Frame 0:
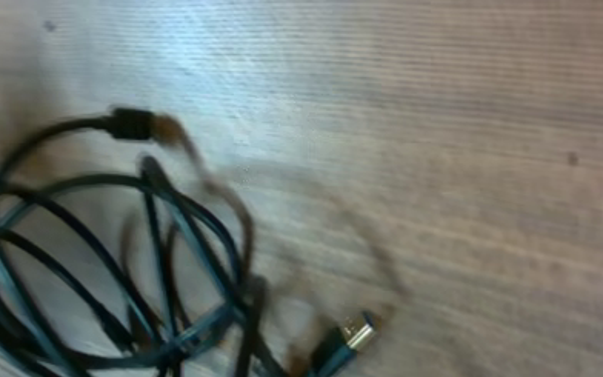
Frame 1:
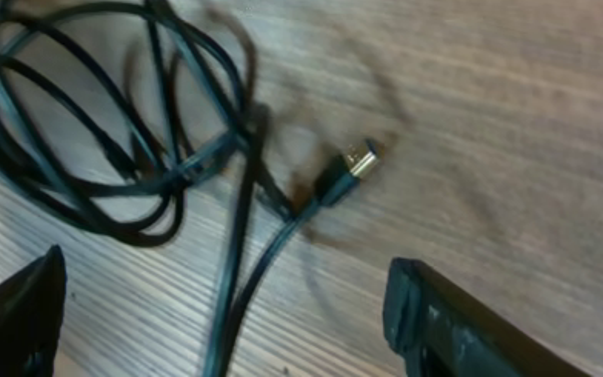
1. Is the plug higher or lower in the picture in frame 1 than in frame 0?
higher
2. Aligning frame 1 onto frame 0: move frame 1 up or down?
down
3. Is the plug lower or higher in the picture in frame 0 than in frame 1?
lower
